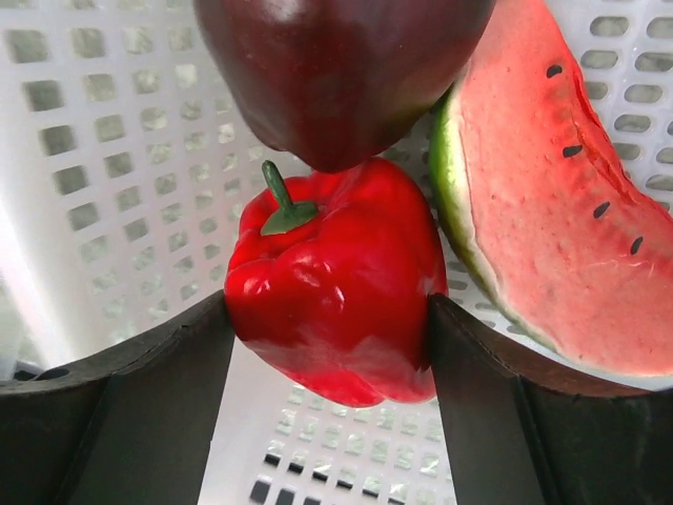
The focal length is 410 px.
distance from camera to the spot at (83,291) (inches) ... 4.6
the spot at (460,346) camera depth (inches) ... 4.2
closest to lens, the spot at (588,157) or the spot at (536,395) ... spot at (536,395)
